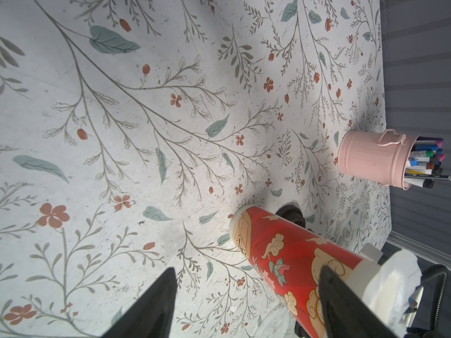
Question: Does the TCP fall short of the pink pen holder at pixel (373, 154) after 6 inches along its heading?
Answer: yes

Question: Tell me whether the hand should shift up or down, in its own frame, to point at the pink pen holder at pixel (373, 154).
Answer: down

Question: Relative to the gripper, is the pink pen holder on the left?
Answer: no

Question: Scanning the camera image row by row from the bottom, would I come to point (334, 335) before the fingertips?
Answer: yes

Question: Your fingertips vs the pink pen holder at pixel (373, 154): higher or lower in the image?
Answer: lower

